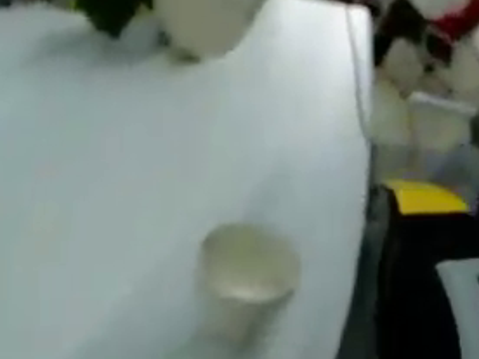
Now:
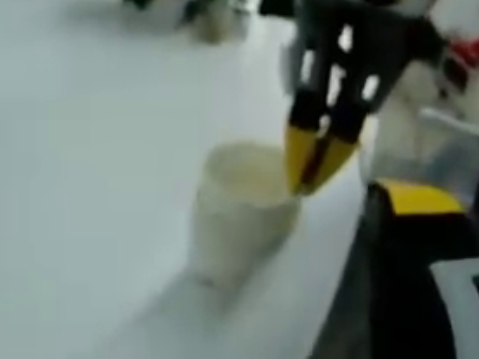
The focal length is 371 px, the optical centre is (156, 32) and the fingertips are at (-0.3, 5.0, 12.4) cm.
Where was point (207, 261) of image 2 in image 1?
[214, 319]
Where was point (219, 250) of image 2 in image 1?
[227, 308]
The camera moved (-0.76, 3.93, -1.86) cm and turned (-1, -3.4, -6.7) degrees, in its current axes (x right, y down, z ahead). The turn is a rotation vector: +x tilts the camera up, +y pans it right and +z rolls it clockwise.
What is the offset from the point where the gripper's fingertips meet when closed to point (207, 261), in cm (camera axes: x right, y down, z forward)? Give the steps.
In image 1: (214, 319)
Lens distortion: too large to triangulate
Depth: about 23.0 cm
Right of the camera: about 3.7 cm
Down from the camera: about 16.6 cm
From the fingertips = (right, down, depth) - fingertips = (3.7, 16.6, 23.0) - (-0.3, 5.0, 12.4) = (4.0, 11.6, 10.6) cm
Between the fingers? no
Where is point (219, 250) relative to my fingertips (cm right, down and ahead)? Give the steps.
In image 1: (227, 308)
Lens distortion: too large to triangulate
Depth: about 21.6 cm
Right of the camera: about 4.3 cm
Down from the camera: about 14.7 cm
From the fingertips = (right, down, depth) - fingertips = (4.3, 14.7, 21.6) - (-0.3, 5.0, 12.4) = (4.6, 9.7, 9.2) cm
Between the fingers? no
